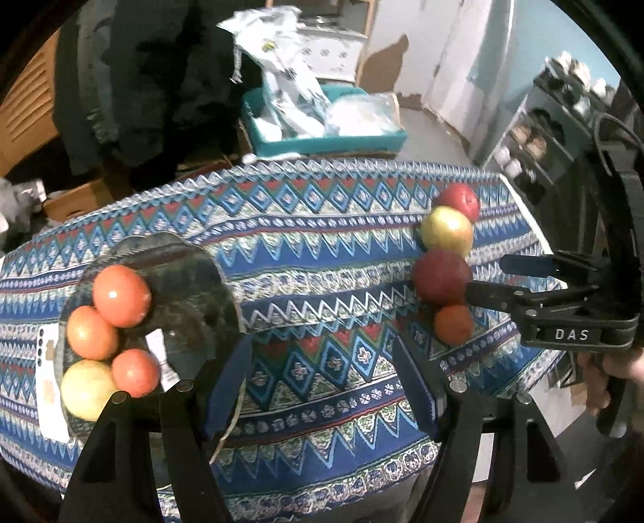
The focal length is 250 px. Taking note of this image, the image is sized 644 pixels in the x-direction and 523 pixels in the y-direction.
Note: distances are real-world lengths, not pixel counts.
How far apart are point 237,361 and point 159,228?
0.259 metres

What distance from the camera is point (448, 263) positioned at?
0.804 ft

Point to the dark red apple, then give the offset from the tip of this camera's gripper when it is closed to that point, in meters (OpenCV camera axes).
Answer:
(440, 277), offset (0.129, -0.028, 0.113)

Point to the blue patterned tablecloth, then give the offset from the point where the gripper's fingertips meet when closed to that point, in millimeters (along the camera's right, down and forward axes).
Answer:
(322,250), offset (2, -59, 151)

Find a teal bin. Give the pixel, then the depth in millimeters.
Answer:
(322, 140), 428 millimeters

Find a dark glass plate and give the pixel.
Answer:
(189, 289)

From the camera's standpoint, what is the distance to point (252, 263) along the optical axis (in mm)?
244

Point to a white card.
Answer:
(50, 387)

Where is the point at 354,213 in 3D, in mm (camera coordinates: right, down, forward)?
(46, -79, 324)

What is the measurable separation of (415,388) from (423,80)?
6.508ft

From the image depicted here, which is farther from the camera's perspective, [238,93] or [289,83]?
[238,93]

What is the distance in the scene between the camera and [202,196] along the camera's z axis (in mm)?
286

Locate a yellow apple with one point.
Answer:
(85,389)

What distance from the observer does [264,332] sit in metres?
0.210

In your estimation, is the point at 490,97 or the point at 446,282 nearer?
the point at 446,282

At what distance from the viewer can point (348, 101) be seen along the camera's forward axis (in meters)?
0.449

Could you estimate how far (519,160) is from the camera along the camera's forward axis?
0.806m

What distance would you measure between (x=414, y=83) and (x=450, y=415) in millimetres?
1970

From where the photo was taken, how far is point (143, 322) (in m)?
0.210

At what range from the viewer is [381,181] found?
34.6 centimetres

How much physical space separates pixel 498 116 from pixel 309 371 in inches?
63.72

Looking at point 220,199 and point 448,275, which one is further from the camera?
point 220,199

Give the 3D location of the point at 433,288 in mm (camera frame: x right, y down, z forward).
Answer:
(123, 18, 249)
